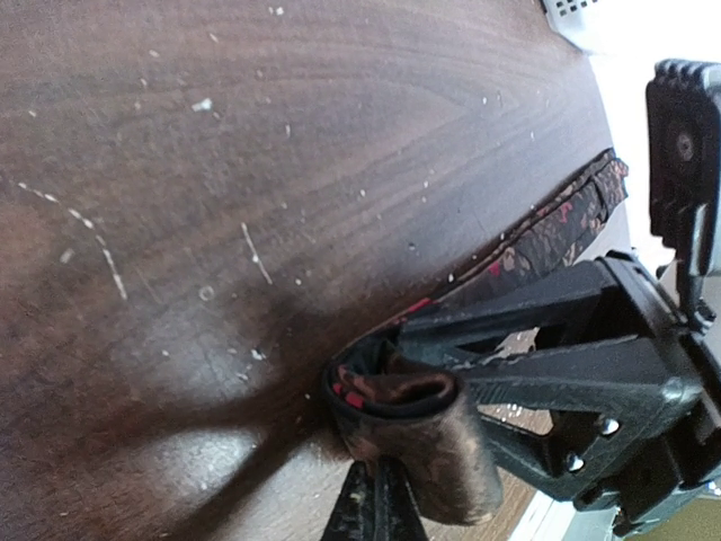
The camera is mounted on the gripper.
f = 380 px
How far does the camera sit from point (580, 467) (cm)?

10.1

How far does the camera sit from point (642, 64) (cm)?

43.4

How far does the camera sit from point (223, 202) (cm)?

9.3

How far does the camera sit from point (488, 228) (cm)?

18.4

How far does the camera sit from point (231, 98) (cm)?

9.4

How far does the camera sit from point (78, 133) (cm)?

6.6

What's the z-distance of point (441, 389) from the camera (cm)?

8.5

